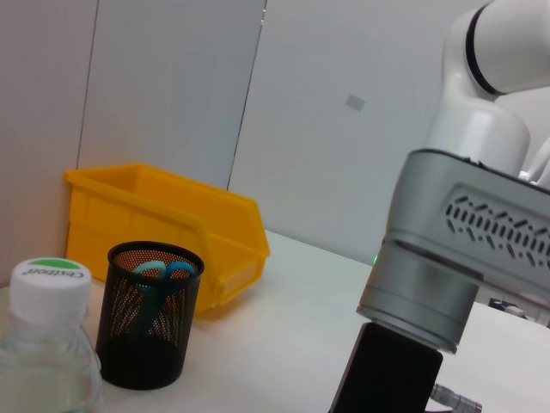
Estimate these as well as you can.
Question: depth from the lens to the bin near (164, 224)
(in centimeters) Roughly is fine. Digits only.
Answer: 56

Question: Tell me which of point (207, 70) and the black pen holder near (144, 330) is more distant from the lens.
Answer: point (207, 70)

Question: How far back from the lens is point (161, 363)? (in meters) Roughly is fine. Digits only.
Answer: 0.45

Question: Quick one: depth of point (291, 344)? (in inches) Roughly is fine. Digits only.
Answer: 23

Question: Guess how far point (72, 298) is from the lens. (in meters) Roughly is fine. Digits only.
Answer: 0.22

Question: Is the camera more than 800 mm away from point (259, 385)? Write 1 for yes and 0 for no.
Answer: 0

